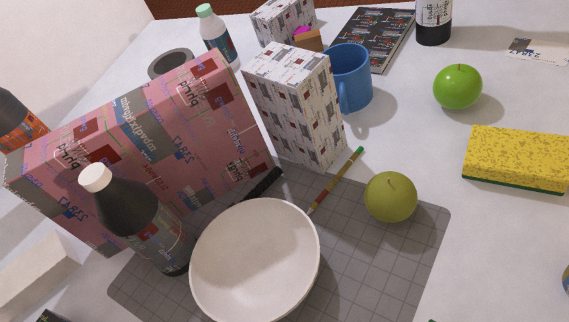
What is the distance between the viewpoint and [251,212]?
0.507m

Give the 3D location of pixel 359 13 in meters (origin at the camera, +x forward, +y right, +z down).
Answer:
(0.766, 0.154, -0.303)

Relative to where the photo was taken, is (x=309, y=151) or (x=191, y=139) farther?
(x=309, y=151)

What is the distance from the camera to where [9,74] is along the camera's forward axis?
0.737 metres

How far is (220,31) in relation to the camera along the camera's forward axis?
0.732 meters

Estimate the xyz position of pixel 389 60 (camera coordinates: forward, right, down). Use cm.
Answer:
(67.3, 19.0, -18.1)

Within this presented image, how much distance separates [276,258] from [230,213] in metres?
0.085

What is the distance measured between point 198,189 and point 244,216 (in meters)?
0.089

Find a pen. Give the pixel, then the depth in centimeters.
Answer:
[335, 180], 53.0 centimeters

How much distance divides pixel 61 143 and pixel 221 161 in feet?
0.647

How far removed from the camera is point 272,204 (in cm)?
49.6

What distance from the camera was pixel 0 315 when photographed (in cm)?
51.8

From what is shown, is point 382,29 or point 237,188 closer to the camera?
point 237,188

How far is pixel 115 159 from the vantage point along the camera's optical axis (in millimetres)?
458

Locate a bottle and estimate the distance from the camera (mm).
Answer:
(139,219), 415 mm

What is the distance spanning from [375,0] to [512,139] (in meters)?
1.932

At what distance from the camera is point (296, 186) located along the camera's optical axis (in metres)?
0.551

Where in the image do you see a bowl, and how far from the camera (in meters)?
(255, 261), 0.486 meters

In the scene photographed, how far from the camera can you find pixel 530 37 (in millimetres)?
617

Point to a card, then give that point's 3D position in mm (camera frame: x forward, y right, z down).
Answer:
(539, 51), at (591, 404, -174)

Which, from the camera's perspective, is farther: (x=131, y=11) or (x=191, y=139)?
(x=131, y=11)
